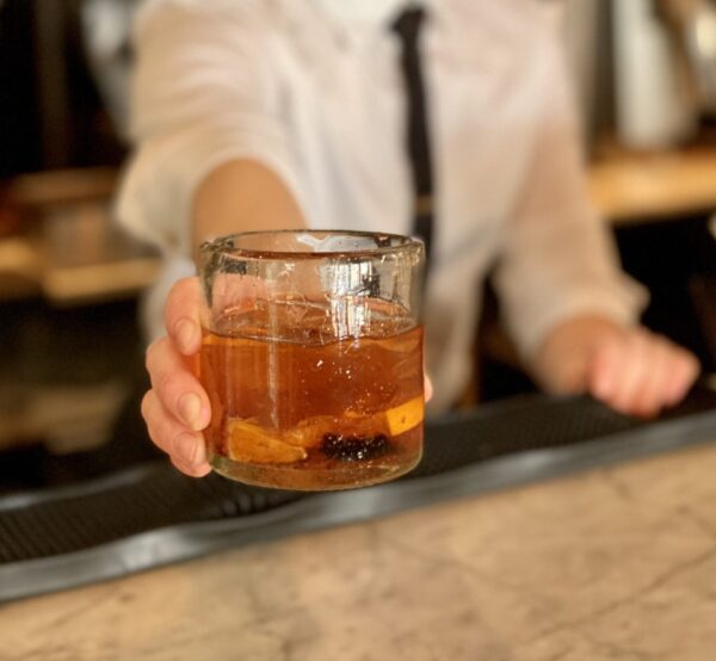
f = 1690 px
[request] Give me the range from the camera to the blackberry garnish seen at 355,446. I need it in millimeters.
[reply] 620 millimetres
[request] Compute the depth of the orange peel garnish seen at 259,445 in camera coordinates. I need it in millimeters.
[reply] 624 millimetres
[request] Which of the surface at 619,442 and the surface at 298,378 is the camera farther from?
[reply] The surface at 619,442
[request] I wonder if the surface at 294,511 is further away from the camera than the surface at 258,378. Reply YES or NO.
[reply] YES
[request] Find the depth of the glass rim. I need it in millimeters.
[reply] 610 millimetres
